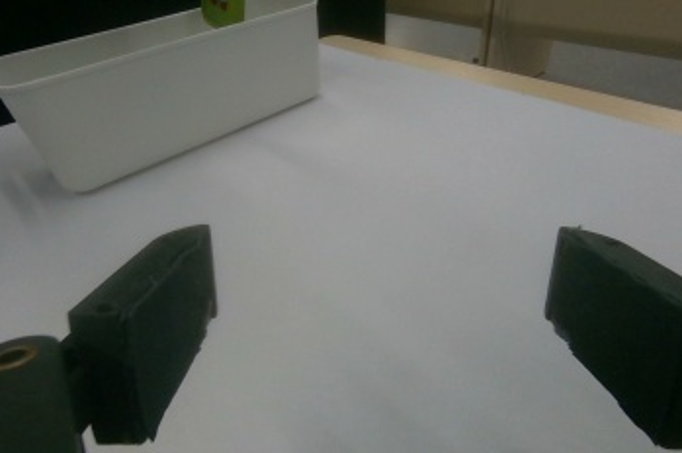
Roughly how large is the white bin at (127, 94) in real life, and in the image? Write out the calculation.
True size ≈ 25.4 cm
Opposite edges: (23, 128), (317, 56)
Size in the image = √((317 − 23)² + (128 − 56)²) = 303 px
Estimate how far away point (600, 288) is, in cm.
8.2
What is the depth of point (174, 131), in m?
0.363
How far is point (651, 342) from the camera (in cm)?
7.1
